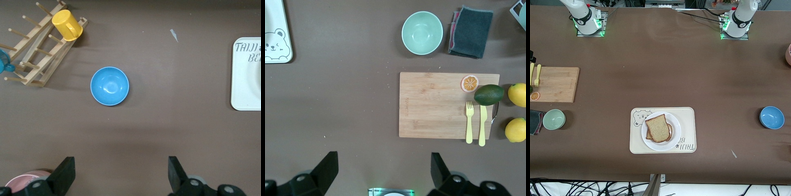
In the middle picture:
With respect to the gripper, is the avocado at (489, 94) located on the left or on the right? Right.
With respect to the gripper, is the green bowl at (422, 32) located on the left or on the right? Right.
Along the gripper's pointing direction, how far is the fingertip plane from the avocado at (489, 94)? 31.2 cm.
